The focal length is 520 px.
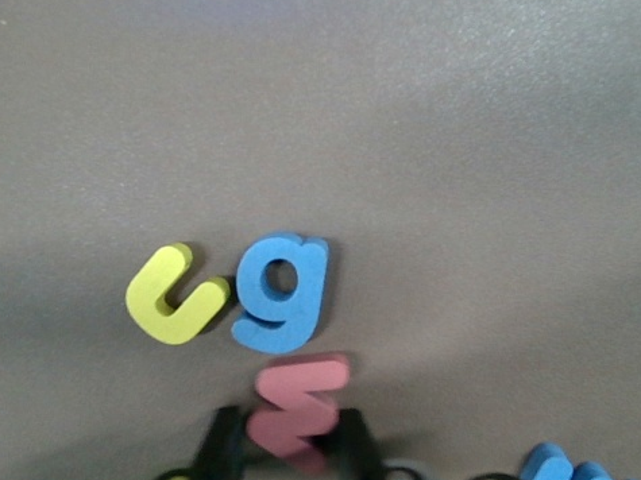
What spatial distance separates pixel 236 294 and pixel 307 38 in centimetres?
7.4

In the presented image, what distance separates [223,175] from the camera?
14.6 centimetres

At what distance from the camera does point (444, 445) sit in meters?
0.15

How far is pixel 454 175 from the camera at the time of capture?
0.14 metres

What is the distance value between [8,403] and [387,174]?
13.5cm

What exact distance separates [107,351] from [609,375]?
148 millimetres

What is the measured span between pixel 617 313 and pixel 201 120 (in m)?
0.13

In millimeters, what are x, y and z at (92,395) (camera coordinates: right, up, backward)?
(-70, -48, -159)

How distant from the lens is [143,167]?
14.8 centimetres

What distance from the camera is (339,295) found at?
150 mm

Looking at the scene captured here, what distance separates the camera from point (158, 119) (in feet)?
0.48

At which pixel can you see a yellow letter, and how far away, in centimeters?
[151,305], 14.5 centimeters

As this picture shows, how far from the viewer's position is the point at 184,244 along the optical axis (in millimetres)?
149

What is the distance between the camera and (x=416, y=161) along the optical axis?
143mm

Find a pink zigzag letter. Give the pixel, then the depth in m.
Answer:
[298, 415], 0.151 m

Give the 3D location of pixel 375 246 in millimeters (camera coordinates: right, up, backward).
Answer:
(16, -2, -147)
